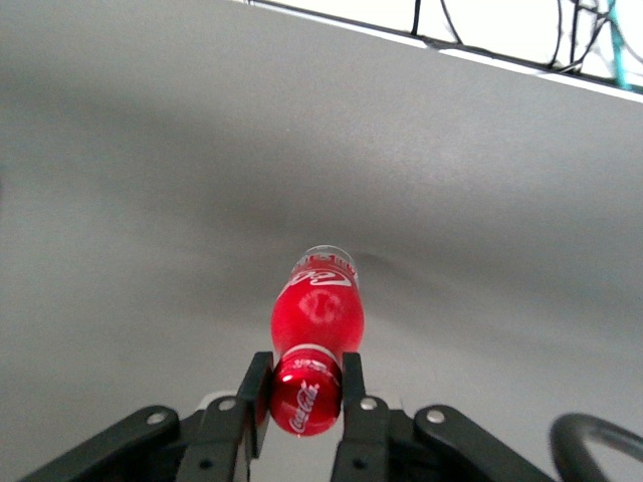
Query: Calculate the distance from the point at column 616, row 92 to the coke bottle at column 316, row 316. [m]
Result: 0.360 meters
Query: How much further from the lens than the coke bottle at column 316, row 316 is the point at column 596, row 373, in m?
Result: 0.196 meters
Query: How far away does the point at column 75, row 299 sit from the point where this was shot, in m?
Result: 0.368 meters
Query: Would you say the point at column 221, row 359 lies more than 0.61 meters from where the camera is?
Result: no
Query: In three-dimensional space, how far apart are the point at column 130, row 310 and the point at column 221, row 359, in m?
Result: 0.099 meters
